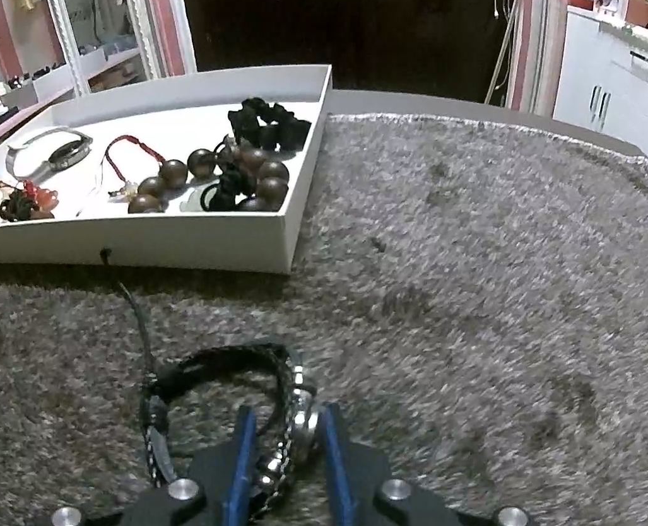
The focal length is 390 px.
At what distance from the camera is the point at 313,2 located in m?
1.417

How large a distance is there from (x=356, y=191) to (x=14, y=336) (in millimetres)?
208

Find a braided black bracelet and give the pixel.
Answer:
[216, 359]

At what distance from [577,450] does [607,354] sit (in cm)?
5.3

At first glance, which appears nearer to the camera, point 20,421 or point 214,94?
point 20,421

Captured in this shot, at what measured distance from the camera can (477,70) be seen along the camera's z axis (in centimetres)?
153.1

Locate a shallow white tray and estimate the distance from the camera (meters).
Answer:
(108, 242), 0.170 meters

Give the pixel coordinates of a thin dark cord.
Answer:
(143, 332)

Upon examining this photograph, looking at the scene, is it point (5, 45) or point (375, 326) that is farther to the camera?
point (5, 45)

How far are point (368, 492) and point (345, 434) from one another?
0.023m

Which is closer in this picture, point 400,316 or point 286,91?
point 400,316

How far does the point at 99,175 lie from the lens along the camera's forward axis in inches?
10.40

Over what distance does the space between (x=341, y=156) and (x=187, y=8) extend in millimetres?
1746

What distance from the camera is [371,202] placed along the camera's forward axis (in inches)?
8.61

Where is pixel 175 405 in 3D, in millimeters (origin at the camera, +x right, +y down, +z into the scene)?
(-54, 51, 127)

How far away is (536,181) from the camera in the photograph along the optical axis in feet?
0.800

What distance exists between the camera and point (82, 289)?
17.4 cm

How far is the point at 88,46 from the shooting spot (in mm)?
1401

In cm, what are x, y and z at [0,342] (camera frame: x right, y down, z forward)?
(-16.8, 3.5, 14.7)

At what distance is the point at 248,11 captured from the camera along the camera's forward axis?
1.459 meters
